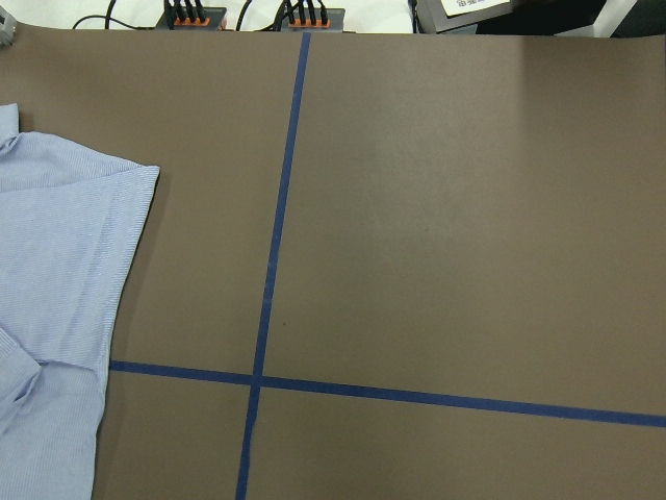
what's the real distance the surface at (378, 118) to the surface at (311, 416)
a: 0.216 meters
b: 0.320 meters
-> b: 0.320 meters
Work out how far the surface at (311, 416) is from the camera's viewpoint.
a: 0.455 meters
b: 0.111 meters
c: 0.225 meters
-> a: 0.455 meters
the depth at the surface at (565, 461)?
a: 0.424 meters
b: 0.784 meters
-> a: 0.424 meters
